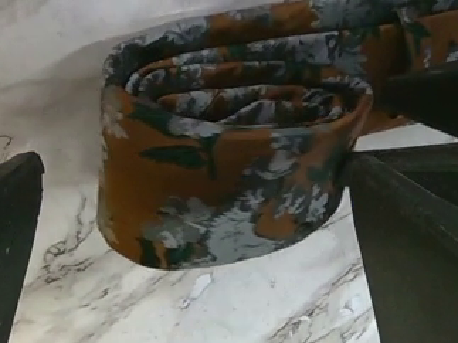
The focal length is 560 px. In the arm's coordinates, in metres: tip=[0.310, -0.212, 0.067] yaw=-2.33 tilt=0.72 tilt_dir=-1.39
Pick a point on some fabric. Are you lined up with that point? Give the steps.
Fabric: at (236, 112)
Going straight down, the gripper lands at: (193, 166)
Gap right in the picture ≈ 0.029 m
Gap up in the picture ≈ 0.001 m
Picture right, in the arm's axes = (cos(yaw), sin(yaw)) = (cos(-2.33), sin(-2.33)) = (-0.688, -0.725)
Picture up, in the arm's axes = (-sin(yaw), cos(yaw)) = (0.725, -0.688)
Move = gap right · picture right + gap up · picture up = 0.029 · (-0.688, -0.725) + 0.001 · (0.725, -0.688) = (-0.019, -0.022) m
Goal = tip + move = (0.310, -0.212) + (-0.019, -0.022) = (0.291, -0.234) m
Distance to move = √((-0.019)² + (-0.022)²) = 0.029 m
Lined up (within 0.02 m)? 0.029 ≥ 0.02, so no
